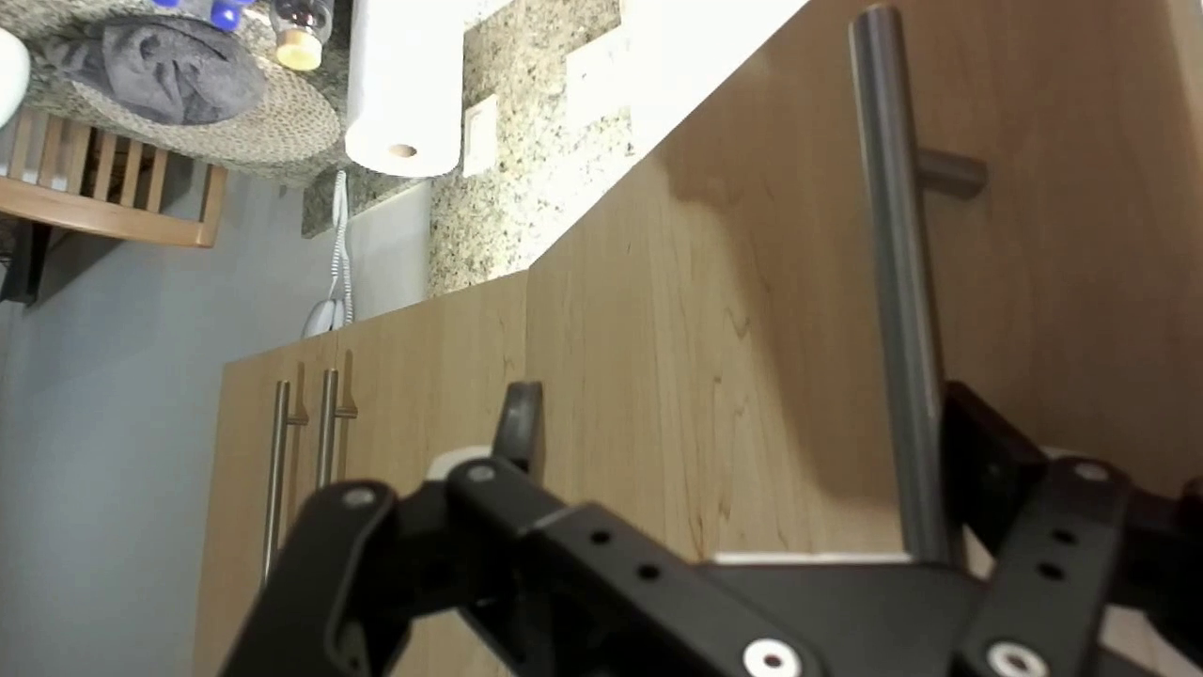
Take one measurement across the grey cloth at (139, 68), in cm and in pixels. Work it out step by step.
True size ≈ 29.8 cm
Edges: (50, 63), (265, 77)
Apparent size = √((265 - 50)² + (77 - 63)²) = 215 px
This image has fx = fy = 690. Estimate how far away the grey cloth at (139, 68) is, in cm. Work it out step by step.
Distance from the camera = focal length × true size / apparent size = 690 × 29.8 / 215 = 95.6 cm
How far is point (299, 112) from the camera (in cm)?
115.5
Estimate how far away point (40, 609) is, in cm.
238.4
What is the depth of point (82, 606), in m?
2.11
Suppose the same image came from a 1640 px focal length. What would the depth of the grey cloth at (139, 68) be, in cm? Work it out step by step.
Distance from the camera = focal length × true size / apparent size = 1640 × 29.8 / 215 = 227.3 cm
